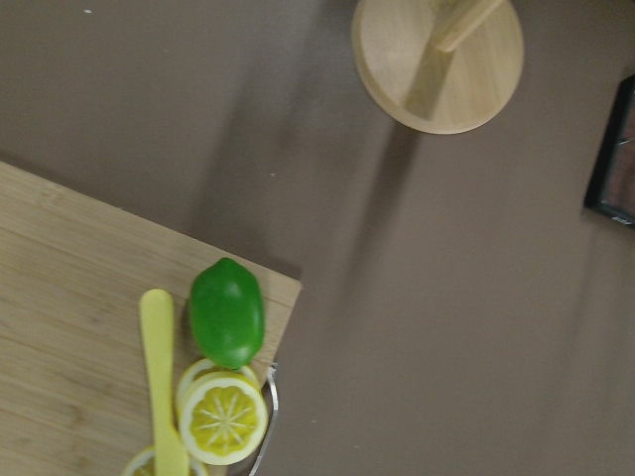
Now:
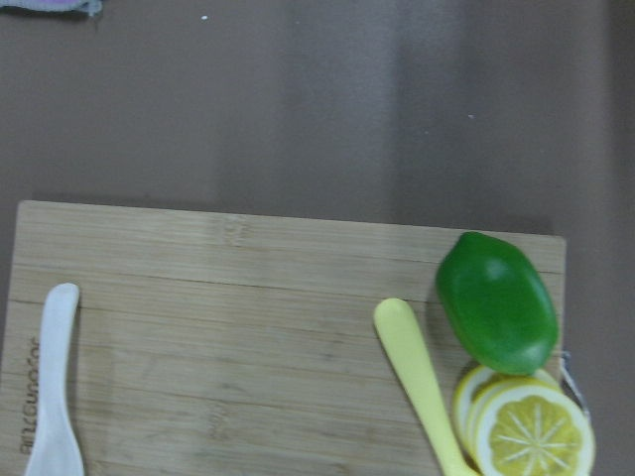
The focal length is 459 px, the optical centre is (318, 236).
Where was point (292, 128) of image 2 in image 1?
[131, 130]
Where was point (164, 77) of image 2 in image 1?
[32, 43]
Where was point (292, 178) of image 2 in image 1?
[117, 169]
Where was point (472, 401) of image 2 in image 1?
[193, 380]
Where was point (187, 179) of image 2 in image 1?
[22, 138]
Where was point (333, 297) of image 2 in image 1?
[115, 275]
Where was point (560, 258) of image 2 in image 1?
[292, 296]
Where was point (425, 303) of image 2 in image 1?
[185, 300]
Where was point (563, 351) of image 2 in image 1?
[273, 362]
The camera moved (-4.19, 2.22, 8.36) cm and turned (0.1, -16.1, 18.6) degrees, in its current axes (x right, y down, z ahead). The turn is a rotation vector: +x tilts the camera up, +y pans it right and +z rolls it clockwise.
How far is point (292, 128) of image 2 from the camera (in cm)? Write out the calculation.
Same point in image 1: (131, 130)
Lens distortion: small
With the camera's turn undone = (131, 130) rotated by (-0.1, 16.1, -18.6) degrees = (246, 179)
Parallax in y = 179 − 128 = 51 px
Pixels from centre = 179 − 236 = -57 px
Depth = (focal length × move down − pixels from centre × move ahead) / parallax = (459 × 2.22 − (-57) × 8.36) / 51 = (1018.98 − (-476.52)) / 51 = 1495.5 / 51 = 29.3 cm
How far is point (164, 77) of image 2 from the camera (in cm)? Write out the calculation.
Same point in image 1: (32, 43)
Lens distortion: small
With the camera's turn undone = (32, 43) rotated by (-0.1, 16.1, -18.6) degrees = (148, 138)
Parallax in y = 138 − 77 = 61 px
Pixels from centre = 138 − 236 = -98 px
Depth = (focal length × move down − pixels from centre × move ahead) / parallax = (459 × 2.22 − (-98) × 8.36) / 61 = (1018.98 − (-819.28)) / 61 = 1838.26 / 61 = 30.1 cm
